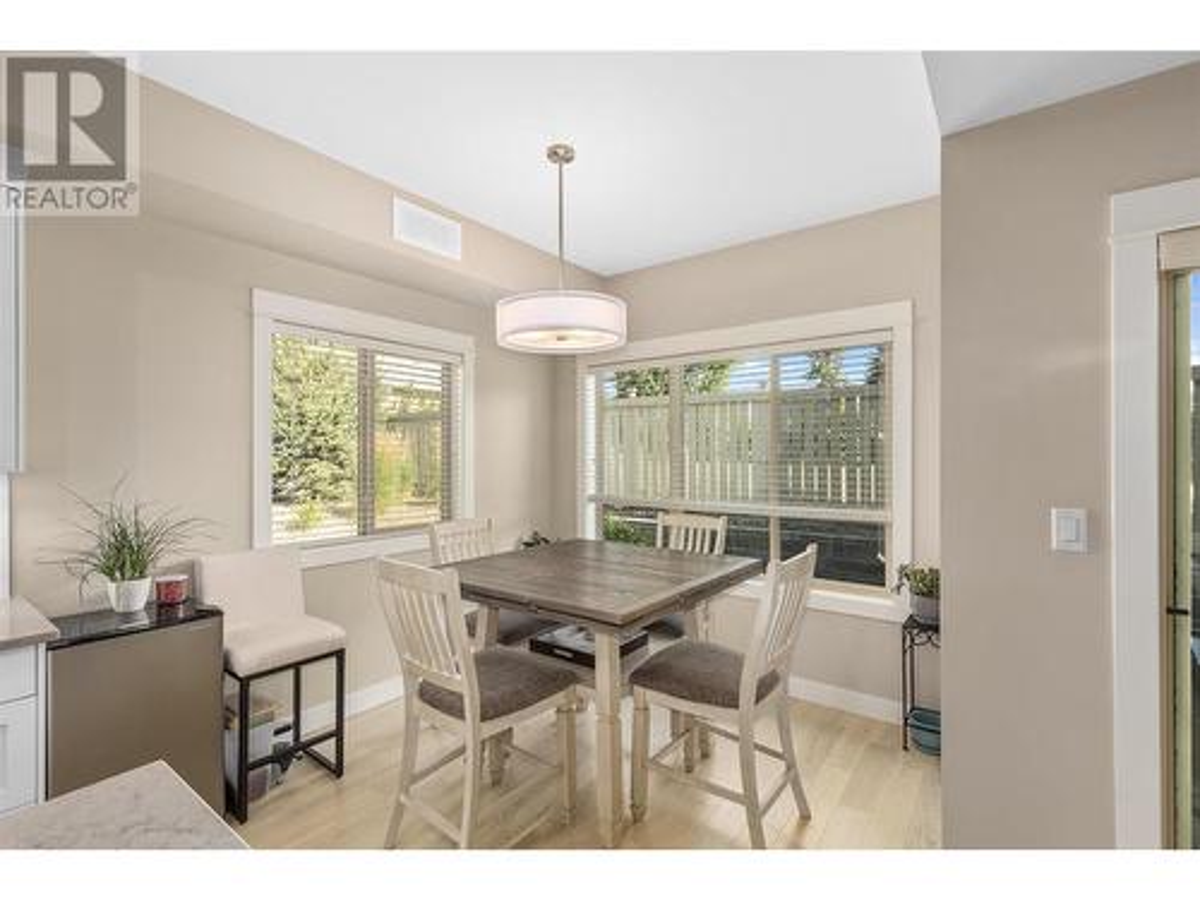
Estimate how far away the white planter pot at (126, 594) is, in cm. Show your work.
Opposite edges: (107, 588), (151, 588)
Actual size ≈ 15.7 cm
Apparent size = 151 - 107 = 44 px
Focal length ≈ 560 px
Distance = focal length * actual size / apparent size = 560 * 15.7 / 44 = 199.8 cm
